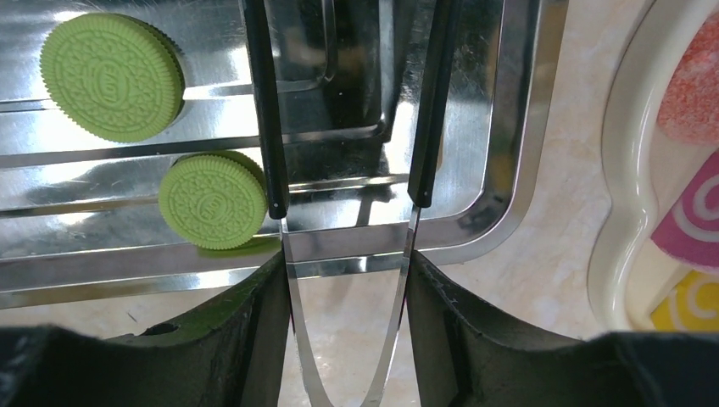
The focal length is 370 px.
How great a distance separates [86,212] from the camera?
161 millimetres

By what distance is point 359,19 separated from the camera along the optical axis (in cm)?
13.7

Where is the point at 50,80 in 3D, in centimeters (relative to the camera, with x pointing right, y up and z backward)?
(-10.9, 4.4, -12.8)

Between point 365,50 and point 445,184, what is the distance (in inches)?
2.74

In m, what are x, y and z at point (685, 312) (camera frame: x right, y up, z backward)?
(0.185, -0.060, -0.205)

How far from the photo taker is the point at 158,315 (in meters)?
0.19

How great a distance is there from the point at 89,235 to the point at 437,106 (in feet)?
0.53

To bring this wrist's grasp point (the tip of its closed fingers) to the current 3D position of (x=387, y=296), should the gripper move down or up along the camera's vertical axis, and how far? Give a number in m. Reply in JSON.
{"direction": "down", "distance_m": 0.029}

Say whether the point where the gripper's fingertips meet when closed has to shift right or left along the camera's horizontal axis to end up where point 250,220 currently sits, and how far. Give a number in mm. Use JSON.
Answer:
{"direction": "left", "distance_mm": 44}

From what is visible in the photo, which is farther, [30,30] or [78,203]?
[78,203]

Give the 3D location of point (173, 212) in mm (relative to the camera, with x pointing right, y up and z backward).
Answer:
(-79, -3, -155)

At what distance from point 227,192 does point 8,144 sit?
0.09 meters

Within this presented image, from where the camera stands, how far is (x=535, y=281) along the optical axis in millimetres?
206

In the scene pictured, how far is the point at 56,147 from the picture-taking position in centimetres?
14.7

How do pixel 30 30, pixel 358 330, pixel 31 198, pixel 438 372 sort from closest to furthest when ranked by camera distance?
pixel 438 372 < pixel 30 30 < pixel 31 198 < pixel 358 330

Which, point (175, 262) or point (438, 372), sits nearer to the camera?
point (438, 372)

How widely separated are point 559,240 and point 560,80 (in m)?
0.08

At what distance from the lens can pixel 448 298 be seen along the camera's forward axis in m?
0.10

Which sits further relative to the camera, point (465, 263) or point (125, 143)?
point (465, 263)

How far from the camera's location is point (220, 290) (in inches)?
7.38

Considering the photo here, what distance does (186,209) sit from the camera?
0.15 meters

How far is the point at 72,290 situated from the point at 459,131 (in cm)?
18.9

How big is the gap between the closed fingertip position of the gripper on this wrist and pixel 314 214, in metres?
0.03

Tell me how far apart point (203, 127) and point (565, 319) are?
227 millimetres

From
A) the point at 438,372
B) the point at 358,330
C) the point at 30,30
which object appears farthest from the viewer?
the point at 358,330

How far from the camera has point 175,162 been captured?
154 millimetres

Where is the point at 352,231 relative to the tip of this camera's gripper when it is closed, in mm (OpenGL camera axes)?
(0, 8, -28)
